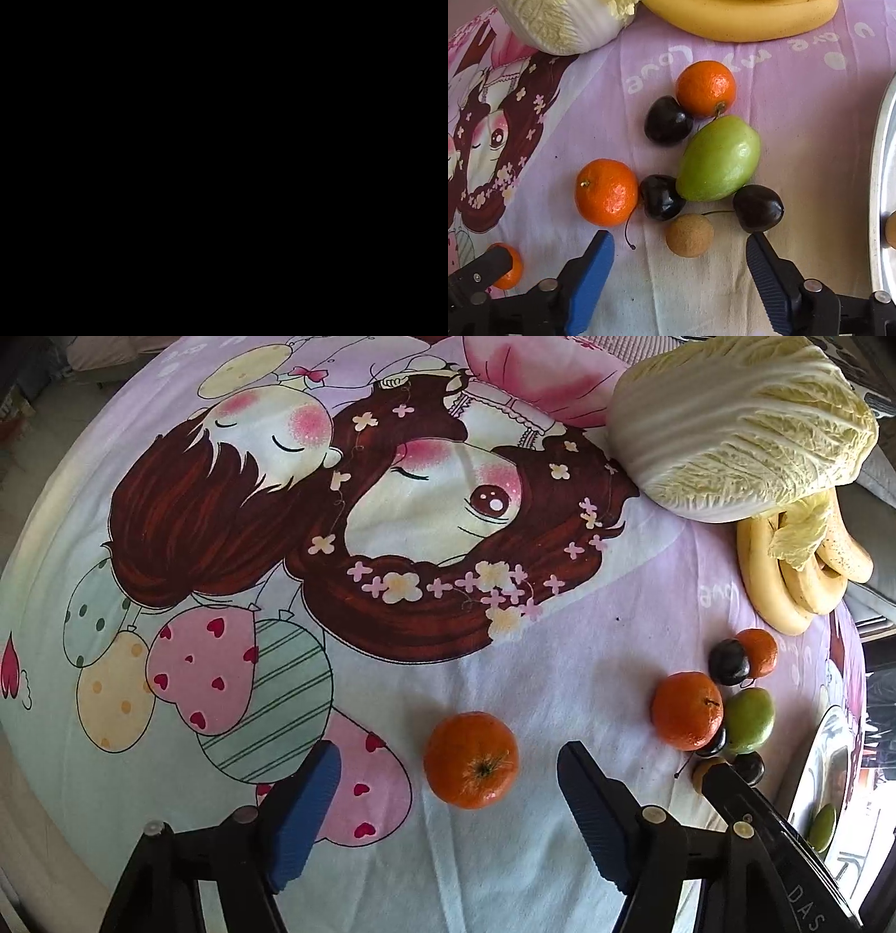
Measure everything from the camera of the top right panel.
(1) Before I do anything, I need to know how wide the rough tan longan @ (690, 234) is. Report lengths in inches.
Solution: 1.1 inches
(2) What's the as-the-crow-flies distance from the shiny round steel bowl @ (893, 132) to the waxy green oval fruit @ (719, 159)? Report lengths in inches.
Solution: 5.0 inches
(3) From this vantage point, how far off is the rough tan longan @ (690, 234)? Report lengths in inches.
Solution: 5.2 inches
